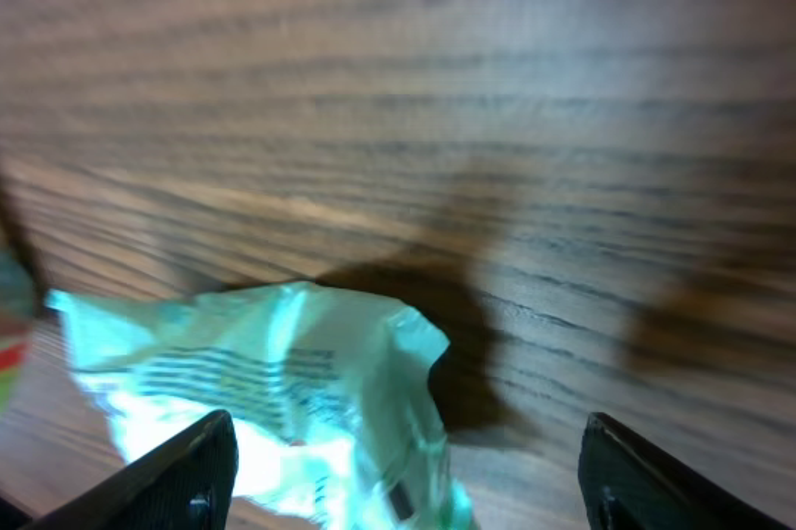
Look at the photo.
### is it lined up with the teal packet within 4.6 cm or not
yes

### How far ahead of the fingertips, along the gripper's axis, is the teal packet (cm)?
about 1.9 cm

